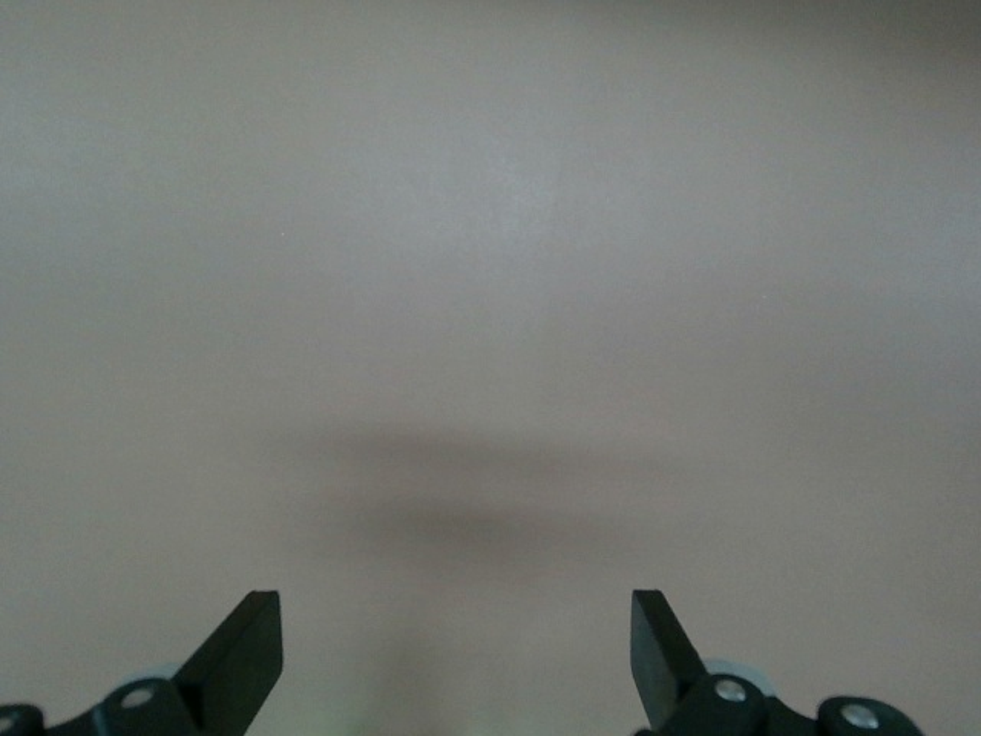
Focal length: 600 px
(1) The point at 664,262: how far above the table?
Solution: 0.0 inches
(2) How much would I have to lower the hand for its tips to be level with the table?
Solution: 17.8 inches
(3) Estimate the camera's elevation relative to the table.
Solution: 23.9 inches
